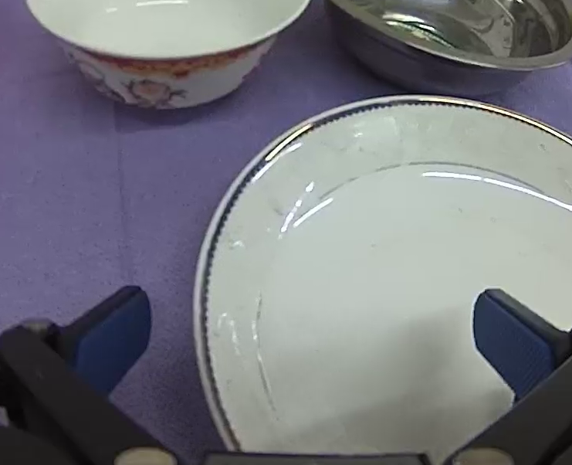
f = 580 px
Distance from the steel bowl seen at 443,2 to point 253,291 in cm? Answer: 19.5 centimeters.
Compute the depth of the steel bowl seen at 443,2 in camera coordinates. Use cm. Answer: 27.1 centimeters.
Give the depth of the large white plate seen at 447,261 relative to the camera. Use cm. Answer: 18.8 centimeters.
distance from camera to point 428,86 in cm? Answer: 22.9 centimeters.
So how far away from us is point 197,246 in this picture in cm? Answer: 18.9 centimeters.
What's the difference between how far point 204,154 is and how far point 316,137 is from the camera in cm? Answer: 2.9 centimeters.
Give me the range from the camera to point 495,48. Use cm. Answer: 26.1 centimeters.
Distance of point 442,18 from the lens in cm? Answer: 27.1 centimeters.
